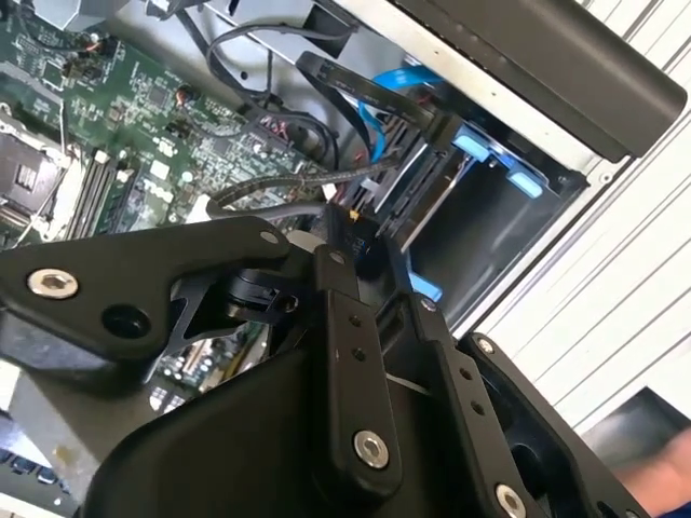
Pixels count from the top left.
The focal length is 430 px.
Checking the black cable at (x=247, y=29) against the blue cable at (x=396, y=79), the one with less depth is the blue cable.
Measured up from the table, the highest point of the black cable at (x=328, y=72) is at 183 millimeters.
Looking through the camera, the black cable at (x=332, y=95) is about 218 millimeters away.
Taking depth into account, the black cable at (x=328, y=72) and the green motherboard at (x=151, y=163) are 251 millimeters apart.
